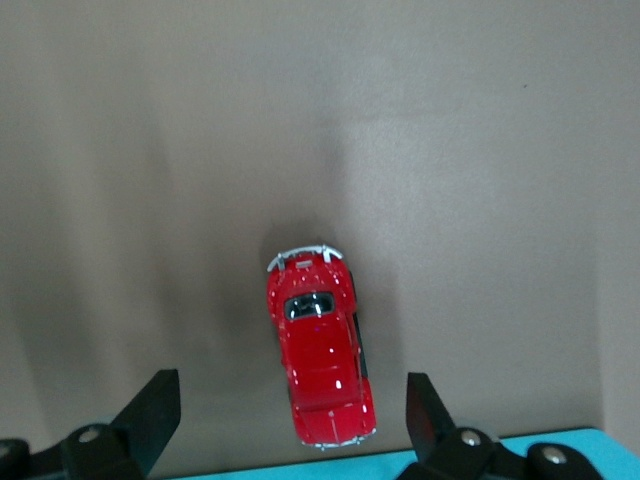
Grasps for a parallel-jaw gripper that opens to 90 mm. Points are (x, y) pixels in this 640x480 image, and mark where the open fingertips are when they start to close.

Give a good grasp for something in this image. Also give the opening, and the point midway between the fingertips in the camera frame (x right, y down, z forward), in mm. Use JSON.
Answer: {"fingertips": [[267, 347], [376, 330]], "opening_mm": 60, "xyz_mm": [-1, 53, 212]}

